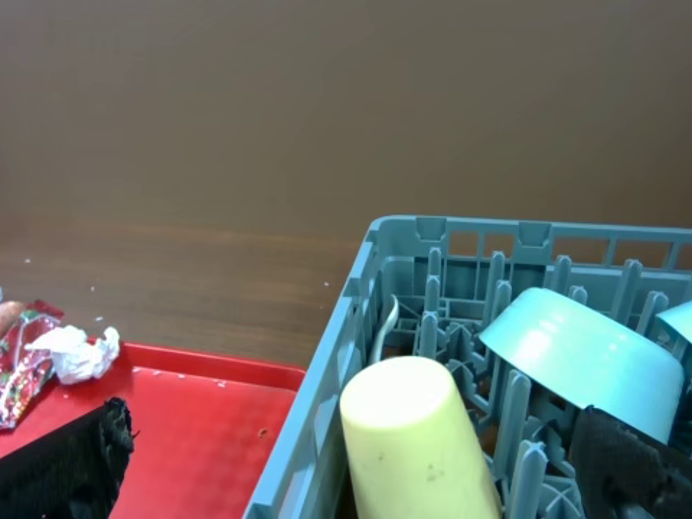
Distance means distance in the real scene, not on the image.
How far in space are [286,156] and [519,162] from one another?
30.4cm

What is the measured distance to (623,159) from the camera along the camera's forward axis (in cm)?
53.8

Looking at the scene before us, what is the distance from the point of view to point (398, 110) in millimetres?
579

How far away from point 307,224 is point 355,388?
1.514 feet

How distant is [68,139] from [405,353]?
0.631 m

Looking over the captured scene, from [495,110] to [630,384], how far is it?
1.306ft

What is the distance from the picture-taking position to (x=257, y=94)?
0.616 m

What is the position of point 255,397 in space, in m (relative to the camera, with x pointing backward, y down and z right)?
(-0.375, 0.110, -0.072)

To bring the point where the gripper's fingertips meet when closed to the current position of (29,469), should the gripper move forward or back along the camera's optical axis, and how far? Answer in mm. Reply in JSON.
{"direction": "back", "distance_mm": 28}

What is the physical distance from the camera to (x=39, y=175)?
76.5 centimetres

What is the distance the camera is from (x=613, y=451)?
81 mm

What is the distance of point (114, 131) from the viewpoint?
0.694 metres

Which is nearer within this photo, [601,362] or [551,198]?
[601,362]

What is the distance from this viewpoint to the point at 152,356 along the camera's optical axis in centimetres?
41.1

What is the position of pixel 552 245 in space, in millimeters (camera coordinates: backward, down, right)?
(-432, -13, 192)

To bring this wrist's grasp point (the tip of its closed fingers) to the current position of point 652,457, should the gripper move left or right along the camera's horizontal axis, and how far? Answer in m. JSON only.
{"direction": "right", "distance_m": 0.047}

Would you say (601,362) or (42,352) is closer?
(601,362)

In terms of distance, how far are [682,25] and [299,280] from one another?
48.9cm

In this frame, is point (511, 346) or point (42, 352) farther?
point (42, 352)

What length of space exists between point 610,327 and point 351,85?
1.445ft

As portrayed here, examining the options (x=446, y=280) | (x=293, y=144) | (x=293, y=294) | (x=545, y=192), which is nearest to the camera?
(x=446, y=280)

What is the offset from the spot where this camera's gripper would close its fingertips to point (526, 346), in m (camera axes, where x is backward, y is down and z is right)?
(-0.164, 0.014, 0.100)

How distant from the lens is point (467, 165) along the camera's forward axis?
1.921ft

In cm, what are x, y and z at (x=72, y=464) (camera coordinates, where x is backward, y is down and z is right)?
(-7.6, 3.4, -4.5)

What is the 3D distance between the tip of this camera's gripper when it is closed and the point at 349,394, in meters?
0.143

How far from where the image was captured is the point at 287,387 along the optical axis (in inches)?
15.02

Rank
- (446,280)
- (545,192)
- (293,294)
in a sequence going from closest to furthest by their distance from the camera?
1. (446,280)
2. (293,294)
3. (545,192)
